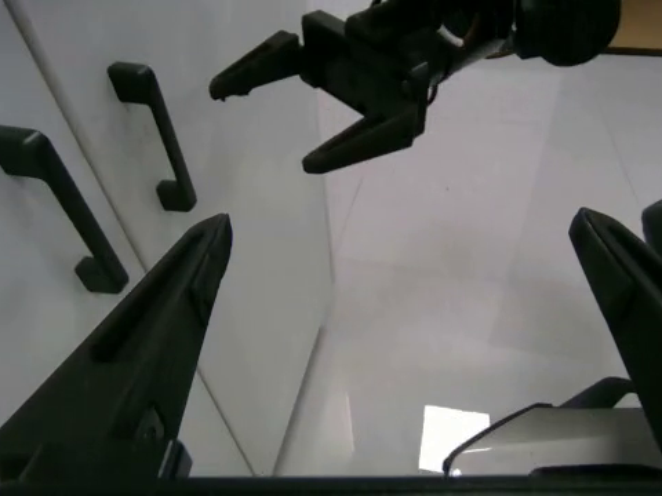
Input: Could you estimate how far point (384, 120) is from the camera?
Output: 28.3 cm from the camera.
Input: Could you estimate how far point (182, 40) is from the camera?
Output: 33.9 cm from the camera.
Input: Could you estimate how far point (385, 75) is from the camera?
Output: 27.9 cm from the camera.
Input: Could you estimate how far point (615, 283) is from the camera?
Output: 10.0 cm from the camera.
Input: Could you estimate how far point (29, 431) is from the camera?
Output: 7.3 cm from the camera.
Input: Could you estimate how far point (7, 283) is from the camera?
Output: 22.2 cm from the camera.
